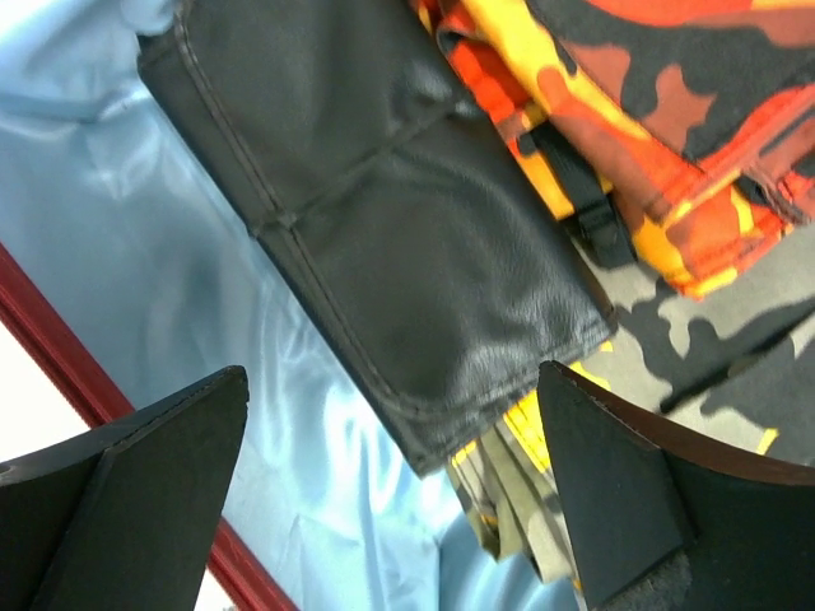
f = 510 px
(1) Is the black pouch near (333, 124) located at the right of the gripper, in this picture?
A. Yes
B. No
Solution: B
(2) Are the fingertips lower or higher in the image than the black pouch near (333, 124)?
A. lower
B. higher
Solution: A
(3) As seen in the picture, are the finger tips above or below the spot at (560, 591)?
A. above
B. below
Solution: A
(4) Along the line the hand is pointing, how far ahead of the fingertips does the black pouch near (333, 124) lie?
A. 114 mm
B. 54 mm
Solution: A
